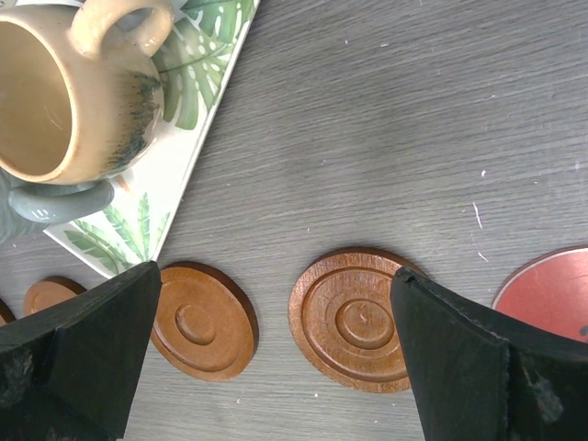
Looking through the camera, the point at [342, 115] is about 24.3 cm away.
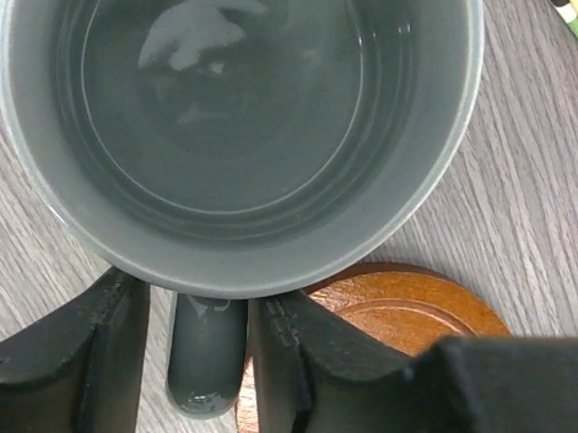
Looking through the camera, the point at [372, 57] is about 12.8 cm away.
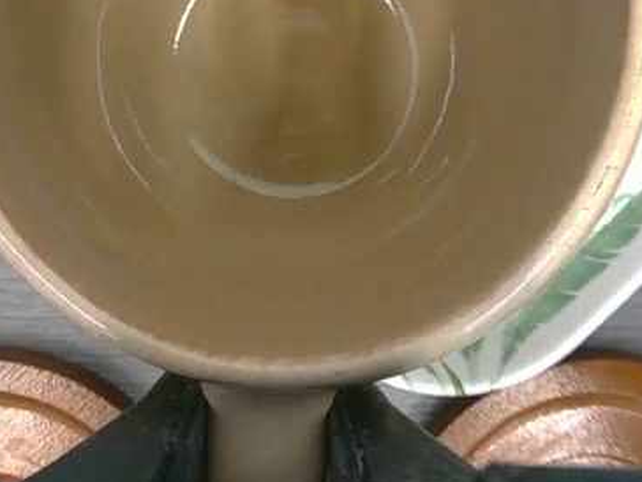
Looking through the camera, the point at [78, 43] is about 11.9 cm away.
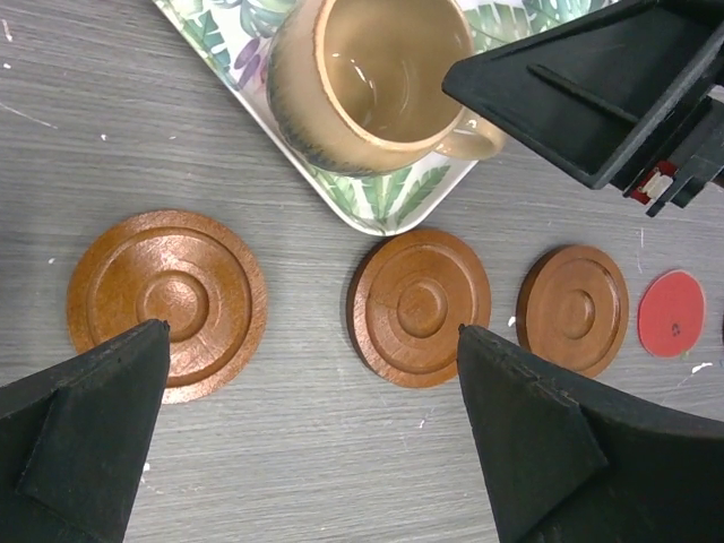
Looking through the camera, the point at [365, 502] is about 33.8 cm away.
